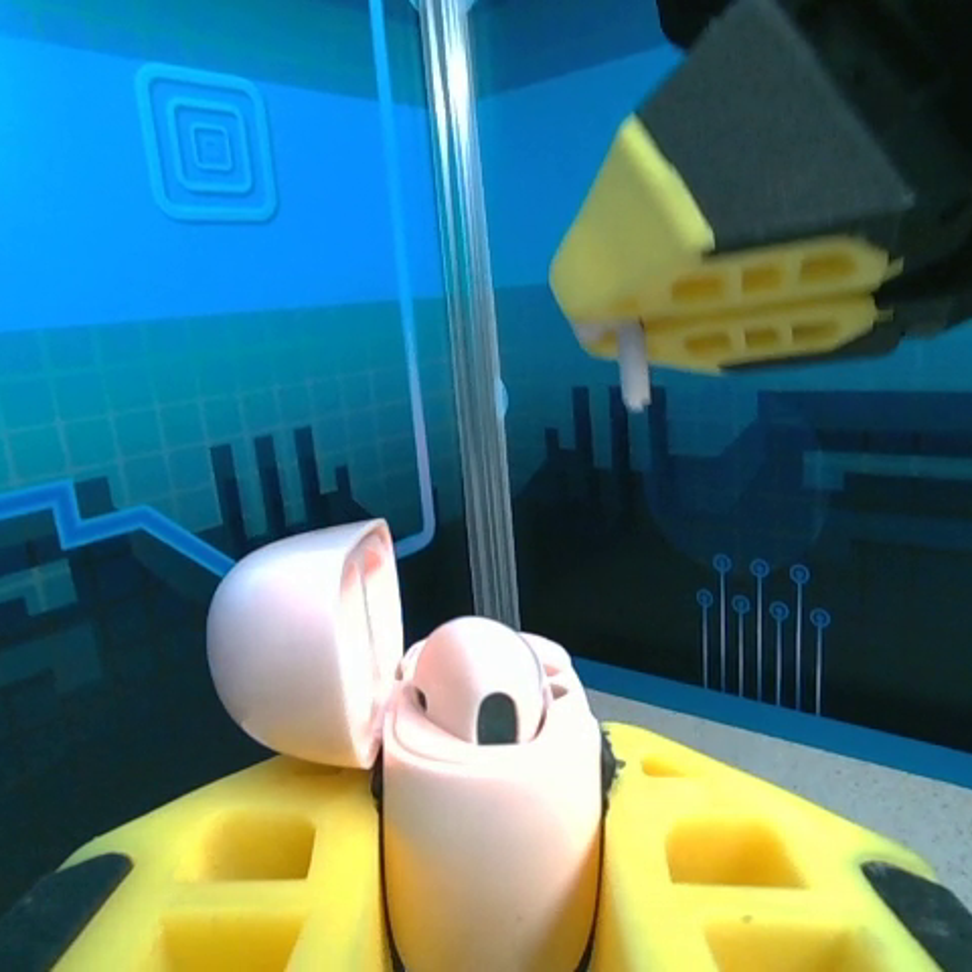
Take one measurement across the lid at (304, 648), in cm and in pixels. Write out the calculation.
Physical span ≈ 2.1 cm
Edge pixels: (304, 535), (304, 758)
Span in the image = 758 - 535 = 223 px
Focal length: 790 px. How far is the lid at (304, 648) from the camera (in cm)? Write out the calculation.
Depth = focal length * physical span / span in the image = 790 * 2.1 / 223 = 7.4 cm
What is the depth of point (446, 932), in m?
0.065
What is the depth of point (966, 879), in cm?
50.6
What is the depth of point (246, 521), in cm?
68.5
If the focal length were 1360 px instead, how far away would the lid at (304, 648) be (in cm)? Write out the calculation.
Depth = focal length * physical span / span in the image = 1360 * 2.1 / 223 = 12.8 cm
